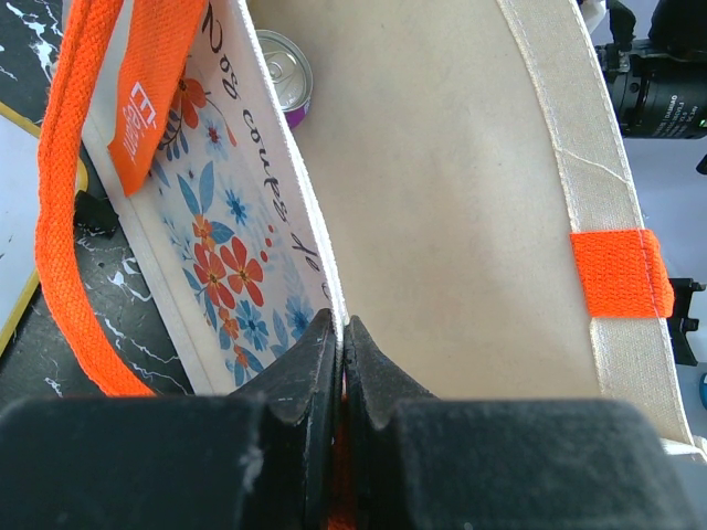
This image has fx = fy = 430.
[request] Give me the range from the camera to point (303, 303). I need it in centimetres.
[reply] Point (303, 303) sits about 16.9 cm away.
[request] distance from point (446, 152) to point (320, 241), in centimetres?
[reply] I get 14.8 cm.
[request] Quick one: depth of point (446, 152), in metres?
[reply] Point (446, 152) sits about 0.250 m away.
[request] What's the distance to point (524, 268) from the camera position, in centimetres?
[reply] The camera is 22.9 cm from point (524, 268).
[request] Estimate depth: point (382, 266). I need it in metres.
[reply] 0.294 m or so.
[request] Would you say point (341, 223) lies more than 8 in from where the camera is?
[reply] yes
